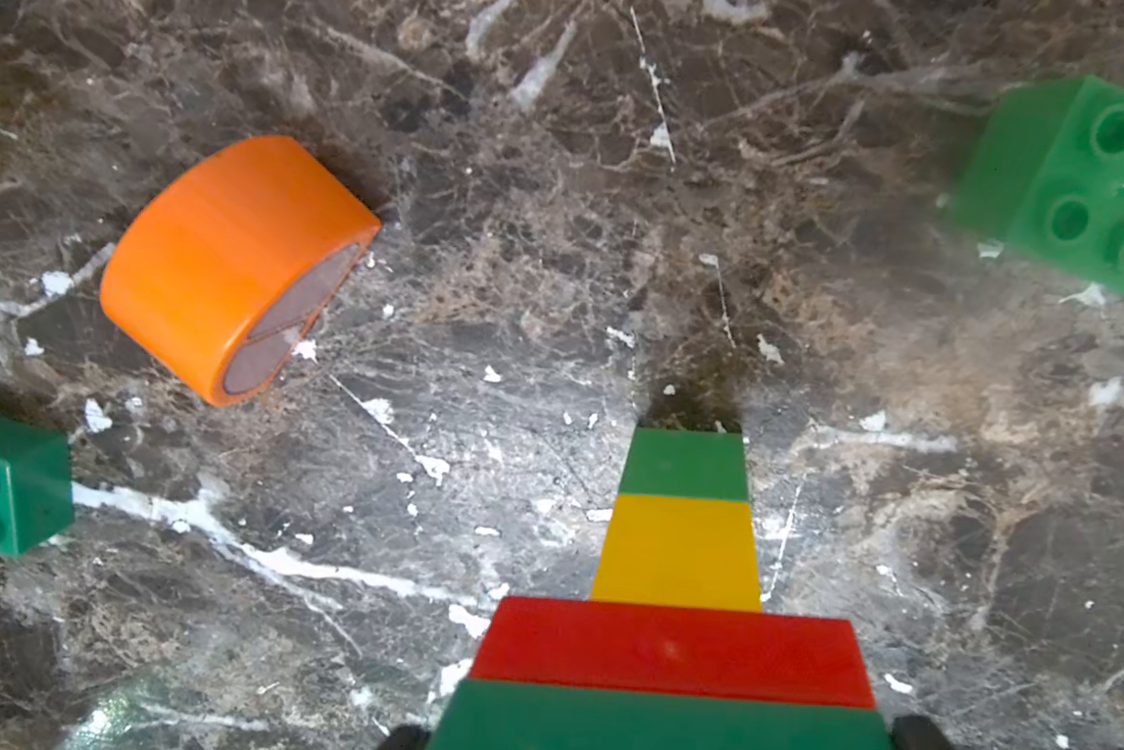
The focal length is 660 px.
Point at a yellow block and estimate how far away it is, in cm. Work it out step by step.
Pixel: (680, 545)
Opposite edges: (603, 547), (757, 557)
Apparent size = √((757 − 603)² + (557 − 547)²) = 154 px
Real size ≈ 3.2 cm
Distance = focal length × real size ÷ apparent size = 660 × 3.2 ÷ 154 = 13.7 cm
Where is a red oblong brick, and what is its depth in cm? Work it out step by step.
Pixel: (557, 643)
Opposite edges: (485, 636), (863, 665)
Apparent size = √((863 − 485)² + (665 − 636)²) = 379 px
Real size ≈ 6.1 cm
Distance = focal length × real size ÷ apparent size = 660 × 6.1 ÷ 379 = 10.6 cm
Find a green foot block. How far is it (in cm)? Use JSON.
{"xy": [1086, 181], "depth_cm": 12.8}
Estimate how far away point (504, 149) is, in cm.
17.2
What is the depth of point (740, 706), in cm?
9.4
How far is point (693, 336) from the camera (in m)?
0.183
